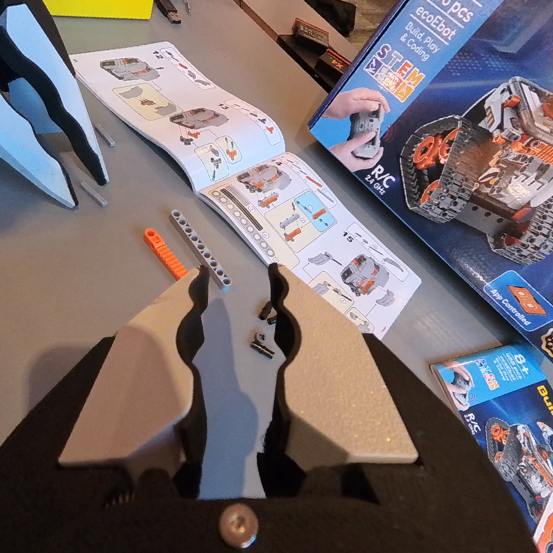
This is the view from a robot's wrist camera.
The distance between the lens and the beam located at (x=200, y=255) is twenty-three centimetres.
The distance of the large blue toy box located at (x=487, y=118) from the beam located at (x=200, y=255) is about twenty-five centimetres.
The straight-line distance between the rod located at (x=94, y=194) and the small booklet located at (x=504, y=414) is thirty-five centimetres.
Of the small booklet located at (x=504, y=414) and the rod located at (x=94, y=194), the more remote from the camera is the small booklet.
In camera coordinates, the large blue toy box located at (x=487, y=118) has a depth of twenty-nine centimetres.
Looking at pixel (x=475, y=68) and pixel (x=22, y=121), the camera sits closer to pixel (x=22, y=121).
The segment joining pixel (x=22, y=121) and pixel (x=202, y=128) has a length of fourteen centimetres.
From pixel (x=337, y=120) to pixel (x=397, y=397) it is thirty-one centimetres.
